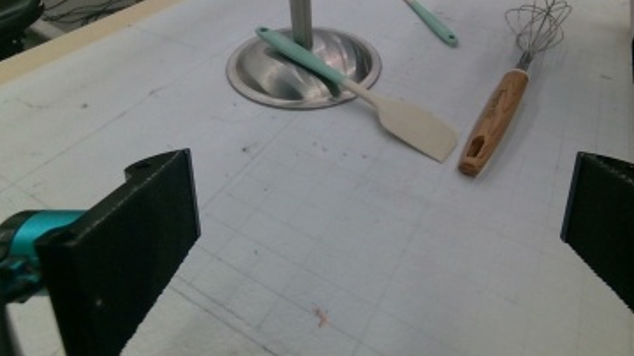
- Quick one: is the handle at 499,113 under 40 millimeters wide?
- yes
